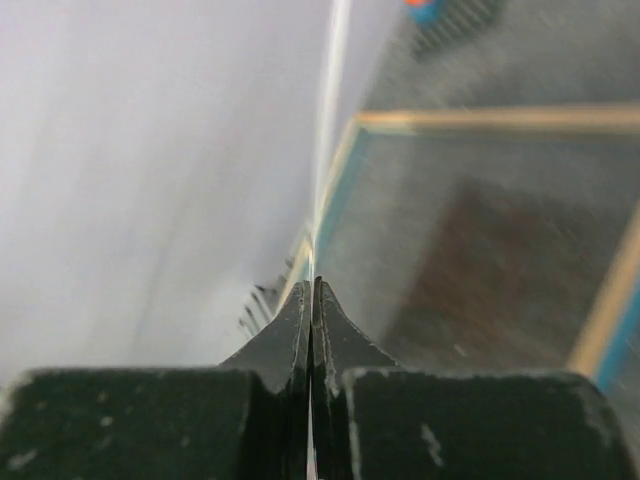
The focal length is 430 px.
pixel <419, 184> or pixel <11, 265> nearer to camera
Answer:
pixel <419, 184>
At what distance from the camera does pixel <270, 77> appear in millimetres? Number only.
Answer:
675
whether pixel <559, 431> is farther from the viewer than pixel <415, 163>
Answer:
No
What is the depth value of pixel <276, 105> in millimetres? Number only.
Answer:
694
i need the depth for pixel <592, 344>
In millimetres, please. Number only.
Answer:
300
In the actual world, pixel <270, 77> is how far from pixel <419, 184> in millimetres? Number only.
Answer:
317
